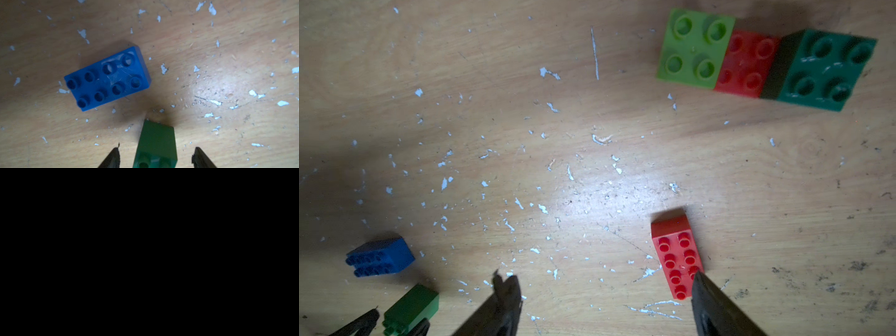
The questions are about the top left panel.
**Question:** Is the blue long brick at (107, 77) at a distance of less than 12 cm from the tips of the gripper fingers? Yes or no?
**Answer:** Yes.

